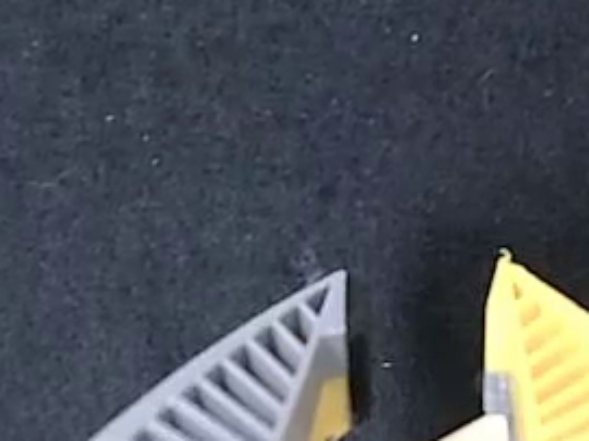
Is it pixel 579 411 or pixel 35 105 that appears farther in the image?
pixel 35 105

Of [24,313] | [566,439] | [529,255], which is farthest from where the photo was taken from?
[24,313]

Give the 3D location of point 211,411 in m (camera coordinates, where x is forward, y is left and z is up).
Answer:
(0.105, 0.008, -0.020)

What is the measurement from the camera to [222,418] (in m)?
0.10

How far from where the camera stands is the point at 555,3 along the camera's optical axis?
0.13 meters

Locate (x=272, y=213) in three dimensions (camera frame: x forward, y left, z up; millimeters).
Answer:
(140, 3, 1)

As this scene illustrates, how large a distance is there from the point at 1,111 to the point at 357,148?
0.05 m

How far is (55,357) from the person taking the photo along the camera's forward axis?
0.15 m

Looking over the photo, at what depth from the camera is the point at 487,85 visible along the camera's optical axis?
0.13 metres

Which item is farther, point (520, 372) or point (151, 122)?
point (151, 122)

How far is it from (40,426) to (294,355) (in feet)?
0.18

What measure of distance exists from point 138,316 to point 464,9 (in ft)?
0.21

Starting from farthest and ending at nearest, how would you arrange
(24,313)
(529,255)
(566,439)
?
1. (24,313)
2. (529,255)
3. (566,439)

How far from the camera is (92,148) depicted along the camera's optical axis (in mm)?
148

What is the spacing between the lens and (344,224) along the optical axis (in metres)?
0.14

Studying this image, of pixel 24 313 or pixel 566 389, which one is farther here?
pixel 24 313

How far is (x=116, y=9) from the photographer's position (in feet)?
0.48

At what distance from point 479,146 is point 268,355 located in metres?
0.04

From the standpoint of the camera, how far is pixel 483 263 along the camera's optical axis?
0.13 meters

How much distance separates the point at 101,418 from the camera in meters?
0.15

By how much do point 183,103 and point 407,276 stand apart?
1.59 inches

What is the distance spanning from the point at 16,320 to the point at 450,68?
0.242ft

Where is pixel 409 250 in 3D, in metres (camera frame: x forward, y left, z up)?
(0.135, -0.016, -0.004)
